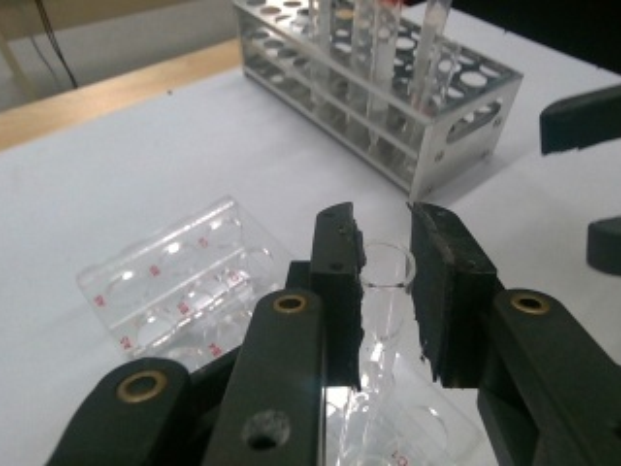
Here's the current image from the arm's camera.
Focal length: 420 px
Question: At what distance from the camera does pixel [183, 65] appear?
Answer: 49.9 cm

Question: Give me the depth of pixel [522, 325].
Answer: 6.1 cm

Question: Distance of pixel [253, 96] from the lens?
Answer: 41.3 cm

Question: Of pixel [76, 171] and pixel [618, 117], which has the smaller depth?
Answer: pixel [618, 117]

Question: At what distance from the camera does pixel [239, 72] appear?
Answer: 44.4 cm

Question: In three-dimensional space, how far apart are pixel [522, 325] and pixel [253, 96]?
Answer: 39.2 cm

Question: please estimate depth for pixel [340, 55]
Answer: 32.0 cm

